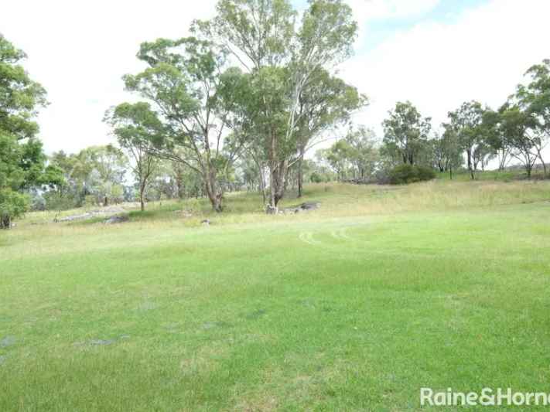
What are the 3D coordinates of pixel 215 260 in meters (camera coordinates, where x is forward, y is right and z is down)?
(9.54, -1.63, 1.51)

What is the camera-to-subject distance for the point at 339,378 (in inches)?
136

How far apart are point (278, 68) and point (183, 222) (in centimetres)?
1596

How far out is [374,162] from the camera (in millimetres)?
75440

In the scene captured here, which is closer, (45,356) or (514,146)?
(45,356)

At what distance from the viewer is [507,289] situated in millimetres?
5526

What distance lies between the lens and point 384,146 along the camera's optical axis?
61016mm

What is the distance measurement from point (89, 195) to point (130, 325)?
234 ft

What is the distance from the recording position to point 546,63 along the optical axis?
34315 mm

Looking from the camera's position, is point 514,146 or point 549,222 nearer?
point 549,222

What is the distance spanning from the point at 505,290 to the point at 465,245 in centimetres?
408

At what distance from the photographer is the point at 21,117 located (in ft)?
64.2

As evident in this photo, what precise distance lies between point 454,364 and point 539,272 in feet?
13.3

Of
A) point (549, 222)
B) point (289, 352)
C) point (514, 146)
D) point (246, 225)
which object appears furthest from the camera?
point (514, 146)

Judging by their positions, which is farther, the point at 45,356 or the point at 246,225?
the point at 246,225

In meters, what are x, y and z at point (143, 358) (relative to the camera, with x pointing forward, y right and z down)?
(4.14, -1.56, 1.81)

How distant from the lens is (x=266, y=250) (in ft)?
34.9

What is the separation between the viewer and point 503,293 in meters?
5.36

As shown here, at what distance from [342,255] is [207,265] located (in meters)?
3.55

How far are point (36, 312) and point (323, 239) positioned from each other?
872 cm

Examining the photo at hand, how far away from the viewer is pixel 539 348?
12.2ft

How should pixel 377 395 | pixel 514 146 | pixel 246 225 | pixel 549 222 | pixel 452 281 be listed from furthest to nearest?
pixel 514 146
pixel 246 225
pixel 549 222
pixel 452 281
pixel 377 395

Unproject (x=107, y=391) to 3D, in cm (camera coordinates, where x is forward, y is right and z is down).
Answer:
(344, -166, 183)
